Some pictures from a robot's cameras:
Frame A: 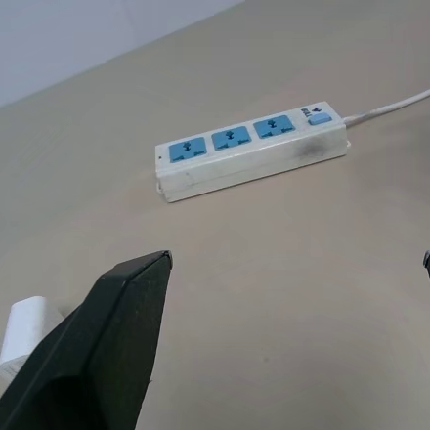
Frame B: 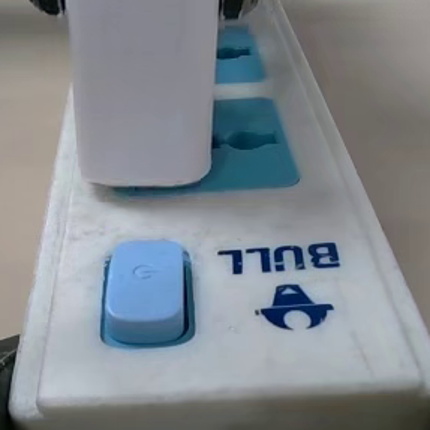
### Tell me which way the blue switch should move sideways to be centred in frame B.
Right.

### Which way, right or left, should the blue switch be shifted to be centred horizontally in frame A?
Left.

